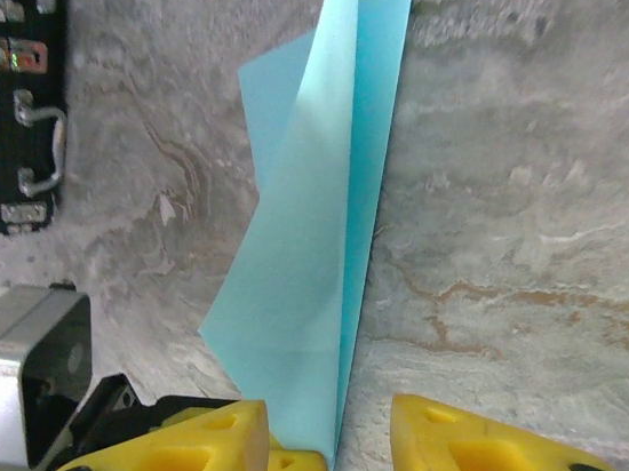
Input: Check whether the distance from the camera to the spot at [316, 381] is below 30cm.
Output: Yep
Input: how far the spot at [207, 23] from the spot at [146, 289]
Report lengths in cm. Reply in plain English.
Output: Close to 19.5cm.
Input: Give the depth of the spot at [389, 68] relative to the camera. Report lengths in cm. Reply in plain English.
Output: About 12.2cm.
Input: how much behind the spot at [2, 452] is the spot at [207, 23]
Report lengths in cm. Reply in plain English.
Output: I'd say 6.7cm.
Input: Distance of the spot at [469, 231] from the lens, in cm? Reply in plain English.
Output: Close to 11.2cm.
